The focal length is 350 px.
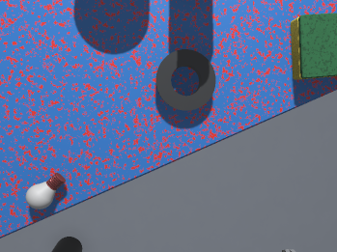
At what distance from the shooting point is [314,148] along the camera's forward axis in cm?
126.4

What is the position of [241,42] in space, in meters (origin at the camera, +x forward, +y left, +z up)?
(0.393, -0.081, 0.092)

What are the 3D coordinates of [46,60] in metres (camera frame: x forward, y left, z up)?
(0.385, 0.124, 0.066)

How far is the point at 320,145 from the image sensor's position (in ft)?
4.149

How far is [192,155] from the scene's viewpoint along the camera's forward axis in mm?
1244

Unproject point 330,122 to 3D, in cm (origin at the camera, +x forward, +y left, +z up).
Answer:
(126.1, -60.4, 1.5)

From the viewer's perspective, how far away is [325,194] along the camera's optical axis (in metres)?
1.278

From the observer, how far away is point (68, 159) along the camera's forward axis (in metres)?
0.392

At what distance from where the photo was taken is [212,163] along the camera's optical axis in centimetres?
125.0

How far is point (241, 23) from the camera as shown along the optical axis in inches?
15.41

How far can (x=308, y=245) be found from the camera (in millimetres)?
1289

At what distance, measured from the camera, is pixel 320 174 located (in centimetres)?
127.2
